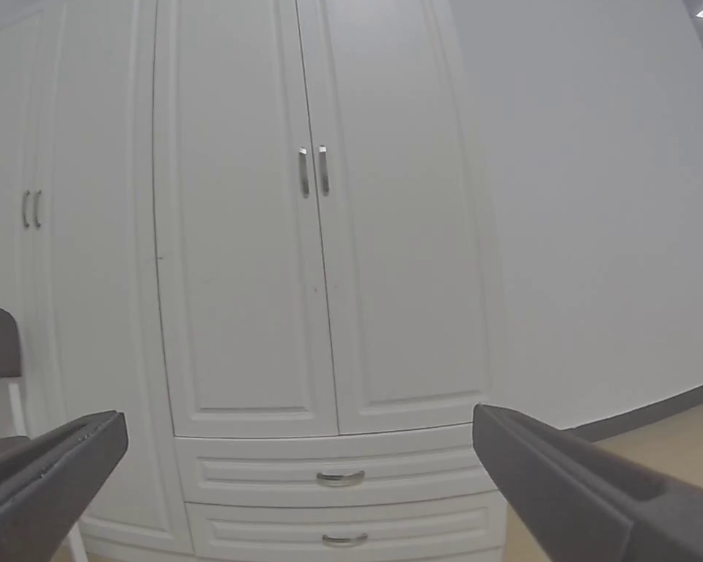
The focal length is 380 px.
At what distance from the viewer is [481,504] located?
34.16 inches

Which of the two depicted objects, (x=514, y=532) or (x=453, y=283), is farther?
(x=514, y=532)

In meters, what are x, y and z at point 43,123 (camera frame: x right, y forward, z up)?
(-0.874, 0.805, 0.433)

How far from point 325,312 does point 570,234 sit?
110.7 cm

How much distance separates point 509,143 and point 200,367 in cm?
133.5

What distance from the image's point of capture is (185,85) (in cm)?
81.4

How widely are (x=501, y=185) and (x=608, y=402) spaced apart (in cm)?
100.1

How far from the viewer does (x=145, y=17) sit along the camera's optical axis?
799mm

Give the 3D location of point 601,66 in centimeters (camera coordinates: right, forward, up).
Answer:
(114.4, 138.5, 89.2)

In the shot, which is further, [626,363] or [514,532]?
[626,363]

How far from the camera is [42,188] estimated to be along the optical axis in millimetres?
815

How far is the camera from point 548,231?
4.628ft

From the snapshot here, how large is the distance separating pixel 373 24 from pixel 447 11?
19.5 cm

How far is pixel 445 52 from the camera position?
2.699ft

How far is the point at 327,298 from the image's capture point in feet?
2.776

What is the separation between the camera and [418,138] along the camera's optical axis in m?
0.833

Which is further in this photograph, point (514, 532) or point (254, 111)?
point (514, 532)

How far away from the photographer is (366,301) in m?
0.848

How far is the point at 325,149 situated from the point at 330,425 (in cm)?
62.8

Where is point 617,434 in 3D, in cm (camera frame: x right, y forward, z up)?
(114.8, 145.5, -67.7)

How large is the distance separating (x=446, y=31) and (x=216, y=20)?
0.596 metres
